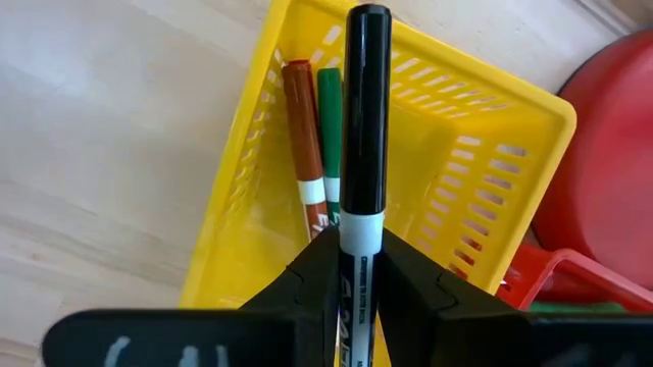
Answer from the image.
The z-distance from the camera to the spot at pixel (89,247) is 15.3 centimeters.
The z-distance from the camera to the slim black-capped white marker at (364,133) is 7.0 centimeters.
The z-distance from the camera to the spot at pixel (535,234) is 19.2 centimeters.
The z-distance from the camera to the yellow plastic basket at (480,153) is 15.1 centimeters.
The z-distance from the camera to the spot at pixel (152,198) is 15.3 centimeters.
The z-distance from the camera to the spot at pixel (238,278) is 16.9 centimeters.
